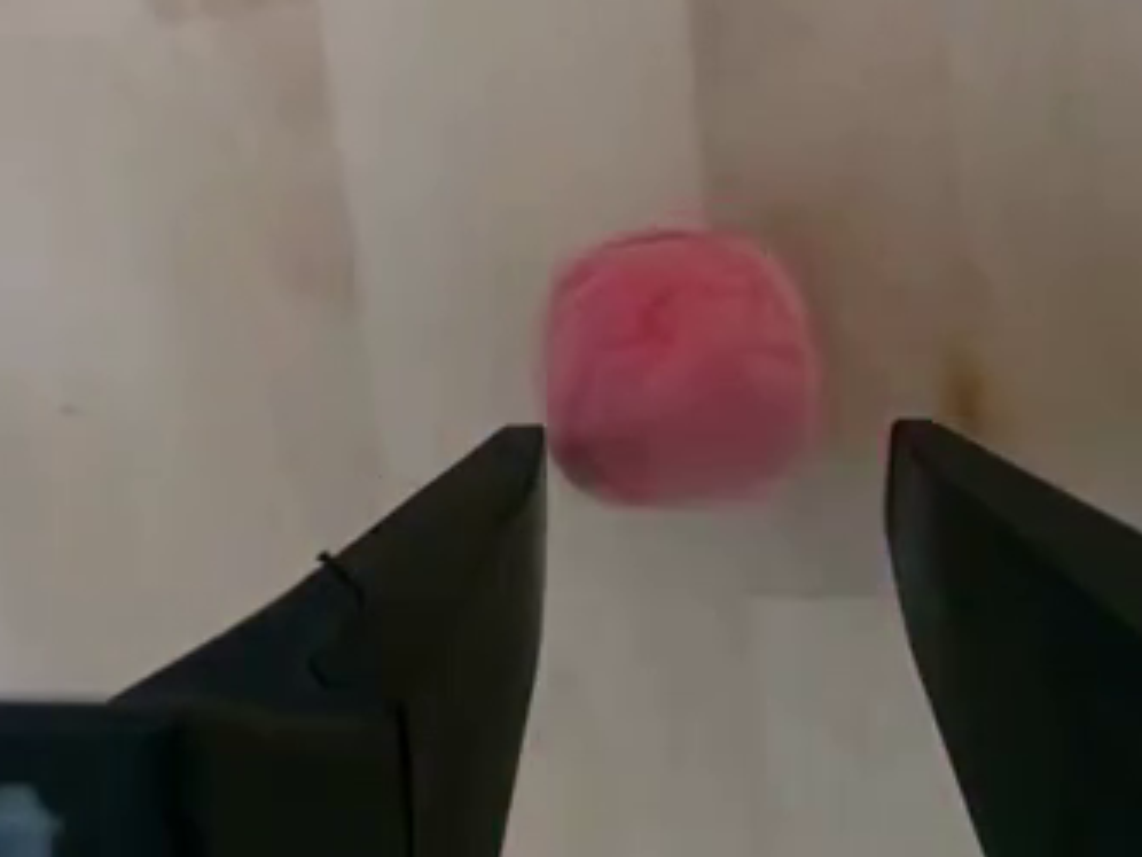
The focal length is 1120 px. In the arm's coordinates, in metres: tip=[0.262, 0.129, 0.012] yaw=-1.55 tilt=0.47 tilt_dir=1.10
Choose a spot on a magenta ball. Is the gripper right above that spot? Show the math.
Magenta ball: pixel (682, 352)
Going straight down, the gripper lands at: (718, 467)
Error right in the image: about -0.004 m
Error up in the image: about 0.011 m
Image right, in the arm's axes = (cos(yaw), sin(yaw)) = (cos(-1.55), sin(-1.55)) = (0.021, -1.000)
Image up, in the arm's axes = (-sin(yaw), cos(yaw)) = (1.000, 0.021)
Move = error right * image right + error up * image up = -0.004 * (0.021, -1.000) + 0.011 * (1.000, 0.021) = (0.011, 0.004) m
Goal = tip + move = (0.262, 0.129) + (0.011, 0.004) = (0.273, 0.133) m
Distance to move = sqrt(0.011^2 + 0.004^2) = 0.012 m
Lined up (within 0.02 m)? 0.012 < 0.02, so yes
